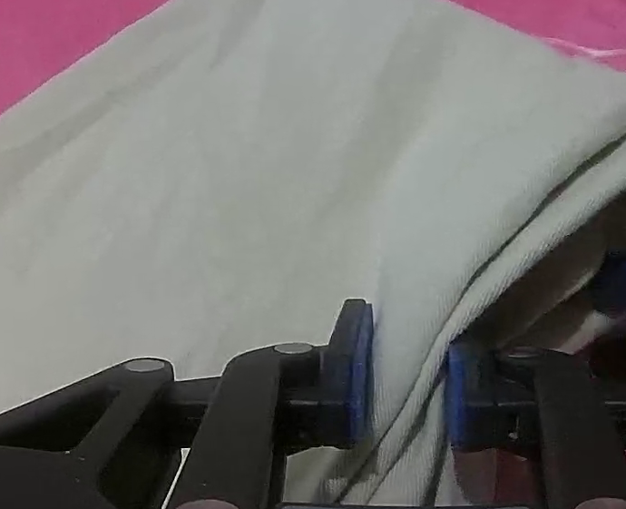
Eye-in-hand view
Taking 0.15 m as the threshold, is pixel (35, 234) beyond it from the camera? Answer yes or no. Yes.
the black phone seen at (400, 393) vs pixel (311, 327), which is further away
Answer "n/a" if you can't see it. n/a
